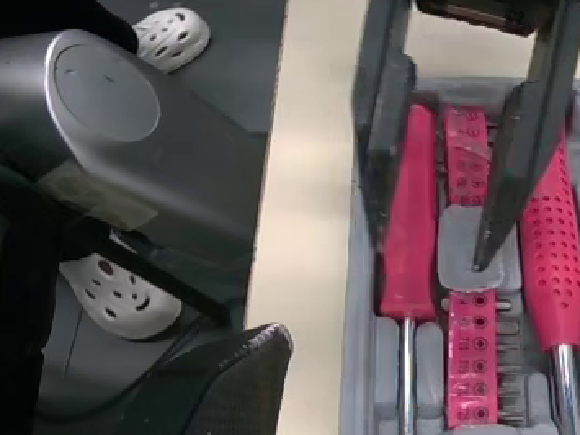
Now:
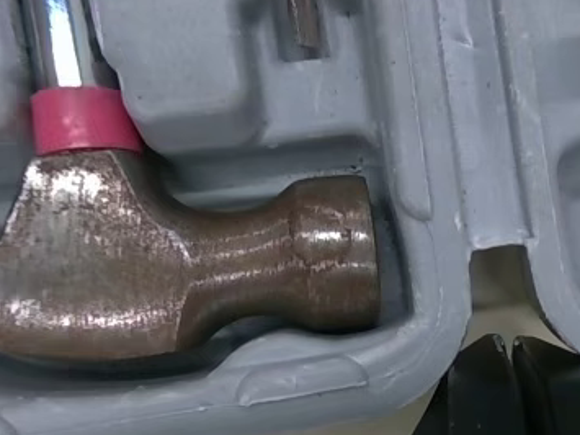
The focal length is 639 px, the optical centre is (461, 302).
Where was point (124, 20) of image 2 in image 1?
out of view
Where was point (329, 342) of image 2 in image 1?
out of view
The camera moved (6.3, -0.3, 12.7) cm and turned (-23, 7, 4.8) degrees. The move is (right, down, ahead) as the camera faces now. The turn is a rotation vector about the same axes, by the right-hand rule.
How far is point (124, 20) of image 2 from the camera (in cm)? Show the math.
Same point in image 1: out of view, so can't triangulate
Estimated depth: about 7.9 cm
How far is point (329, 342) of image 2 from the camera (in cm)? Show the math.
Same point in image 1: out of view, so can't triangulate
Estimated depth: about 8.1 cm
